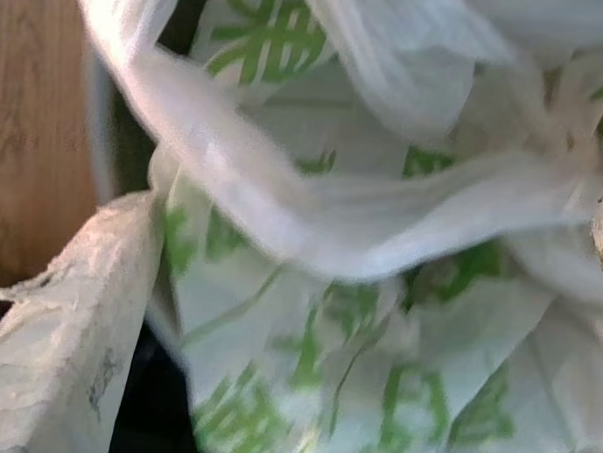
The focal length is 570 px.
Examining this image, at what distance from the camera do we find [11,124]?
0.497 metres

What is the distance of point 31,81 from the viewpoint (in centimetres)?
47.2

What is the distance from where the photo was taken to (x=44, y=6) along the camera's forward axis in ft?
1.445

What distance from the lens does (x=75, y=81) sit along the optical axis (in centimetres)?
46.3

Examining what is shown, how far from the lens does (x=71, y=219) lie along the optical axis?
53.1 centimetres

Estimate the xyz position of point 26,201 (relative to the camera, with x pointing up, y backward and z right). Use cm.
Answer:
(2.2, -53.3, -25.2)

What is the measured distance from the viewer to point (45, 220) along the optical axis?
538 mm

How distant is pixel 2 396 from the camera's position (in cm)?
7.5

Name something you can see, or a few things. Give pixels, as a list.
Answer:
- trash bag (367, 278)

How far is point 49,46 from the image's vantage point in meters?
0.455

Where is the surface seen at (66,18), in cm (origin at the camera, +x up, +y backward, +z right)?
(15.7, -44.1, -17.8)
